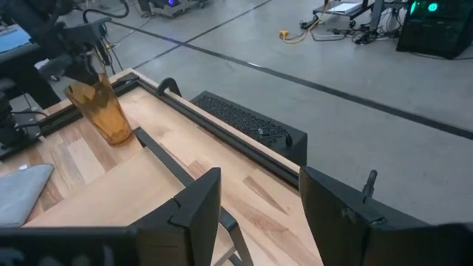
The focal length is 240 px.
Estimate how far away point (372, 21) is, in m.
2.540
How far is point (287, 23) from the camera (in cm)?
324.0
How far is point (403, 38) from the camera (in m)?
2.229
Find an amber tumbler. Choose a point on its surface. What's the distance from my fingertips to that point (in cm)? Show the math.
Where the fingertips would meet: pixel (261, 175), depth: about 10.9 cm
Amber tumbler: pixel (94, 99), depth: about 51.8 cm
Forward = object depth - fingertip depth = 51.8 - 10.9 = 40.9 cm
Right of the fingertips: about -32.1 cm
Down from the fingertips: about -9.5 cm
Straight-line distance = sqrt(forward^2 + right^2 + down^2) = sqrt(40.9^2 + (-32.1)^2 + (-9.5)^2) = 52.9 cm
